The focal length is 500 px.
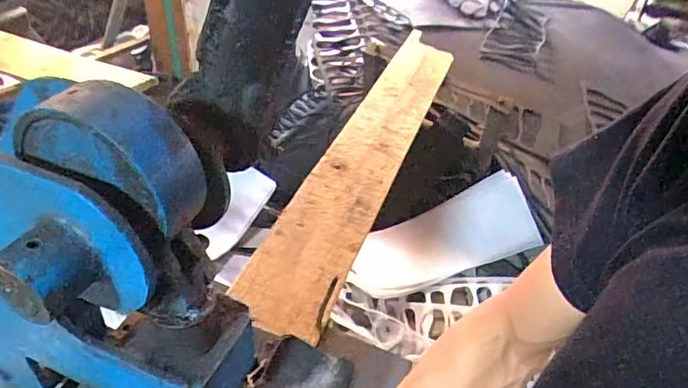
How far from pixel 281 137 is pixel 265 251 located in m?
0.974

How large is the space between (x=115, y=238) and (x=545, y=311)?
13.40 inches

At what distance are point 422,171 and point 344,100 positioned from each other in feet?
1.466

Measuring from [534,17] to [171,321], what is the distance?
2.625 m

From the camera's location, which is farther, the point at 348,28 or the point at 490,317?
the point at 348,28

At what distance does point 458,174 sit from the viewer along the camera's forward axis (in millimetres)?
1794

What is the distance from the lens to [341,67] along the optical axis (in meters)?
2.056

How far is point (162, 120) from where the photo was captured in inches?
14.40

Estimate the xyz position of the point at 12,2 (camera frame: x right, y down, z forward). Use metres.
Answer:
(-1.127, -0.652, 1.704)

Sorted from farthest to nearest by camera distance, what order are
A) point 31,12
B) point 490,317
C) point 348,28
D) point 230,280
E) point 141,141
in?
1. point 348,28
2. point 31,12
3. point 230,280
4. point 490,317
5. point 141,141

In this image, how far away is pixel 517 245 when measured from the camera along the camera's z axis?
1661 millimetres

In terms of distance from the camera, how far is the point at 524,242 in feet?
5.435

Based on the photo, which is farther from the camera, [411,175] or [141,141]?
[411,175]

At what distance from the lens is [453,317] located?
1.530 metres

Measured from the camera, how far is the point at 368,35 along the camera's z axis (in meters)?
2.217

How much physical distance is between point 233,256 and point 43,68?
77.2 cm

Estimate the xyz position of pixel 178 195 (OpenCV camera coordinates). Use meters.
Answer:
(-0.126, 0.001, 0.383)

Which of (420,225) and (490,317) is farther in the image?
(420,225)

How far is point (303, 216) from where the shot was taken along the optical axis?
3.330 ft

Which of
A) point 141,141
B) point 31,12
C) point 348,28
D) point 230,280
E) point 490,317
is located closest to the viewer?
point 141,141

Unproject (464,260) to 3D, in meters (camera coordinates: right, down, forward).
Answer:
(0.399, 0.221, 1.661)

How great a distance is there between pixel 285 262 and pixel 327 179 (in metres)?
0.255

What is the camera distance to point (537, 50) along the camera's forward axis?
94.48 inches
